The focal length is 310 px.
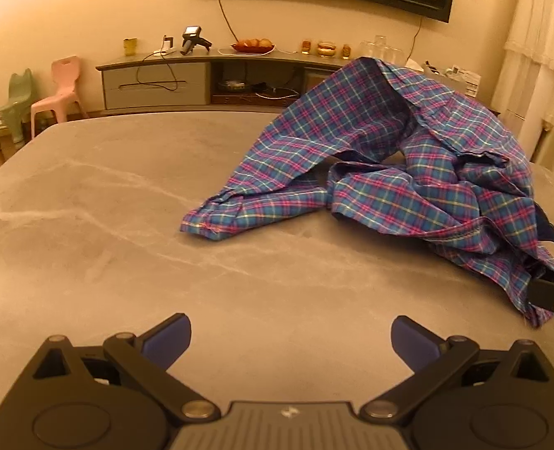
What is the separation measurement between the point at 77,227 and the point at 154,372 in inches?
11.54

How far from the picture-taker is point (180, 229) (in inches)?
11.27

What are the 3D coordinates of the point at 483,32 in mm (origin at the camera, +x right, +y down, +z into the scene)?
(1327, -1321, 1428)

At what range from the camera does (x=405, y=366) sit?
0.20m

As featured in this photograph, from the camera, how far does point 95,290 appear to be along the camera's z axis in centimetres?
23.3

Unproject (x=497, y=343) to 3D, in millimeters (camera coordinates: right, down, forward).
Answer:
(194, 99, 209)

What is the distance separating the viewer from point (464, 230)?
0.791 ft

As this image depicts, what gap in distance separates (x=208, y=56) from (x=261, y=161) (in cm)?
129.2

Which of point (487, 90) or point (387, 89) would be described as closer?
point (387, 89)

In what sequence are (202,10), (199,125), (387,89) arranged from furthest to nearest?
(202,10) → (199,125) → (387,89)

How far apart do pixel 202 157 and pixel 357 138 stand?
210mm

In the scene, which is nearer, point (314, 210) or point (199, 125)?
point (314, 210)

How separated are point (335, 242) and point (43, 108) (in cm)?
204.3

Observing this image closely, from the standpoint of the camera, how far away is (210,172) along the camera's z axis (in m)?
0.39

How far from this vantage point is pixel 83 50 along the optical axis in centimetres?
150.3

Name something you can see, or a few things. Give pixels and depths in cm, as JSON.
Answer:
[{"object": "marble tabletop", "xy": [81, 222], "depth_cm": 30.0}]

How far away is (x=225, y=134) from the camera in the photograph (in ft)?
1.59

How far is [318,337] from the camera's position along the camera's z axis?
0.21m
